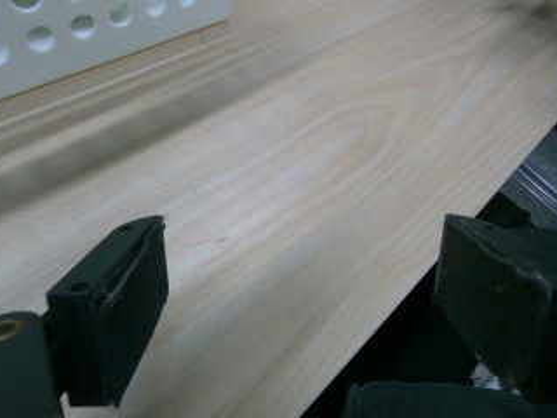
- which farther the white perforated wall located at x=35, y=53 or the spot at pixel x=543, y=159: the spot at pixel x=543, y=159
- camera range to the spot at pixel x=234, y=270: 5.0 inches
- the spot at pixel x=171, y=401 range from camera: 4.2 inches
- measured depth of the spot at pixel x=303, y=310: 5.0 inches
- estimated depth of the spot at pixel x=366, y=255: 5.7 inches
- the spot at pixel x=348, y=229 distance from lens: 5.8 inches
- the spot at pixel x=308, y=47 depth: 7.6 inches
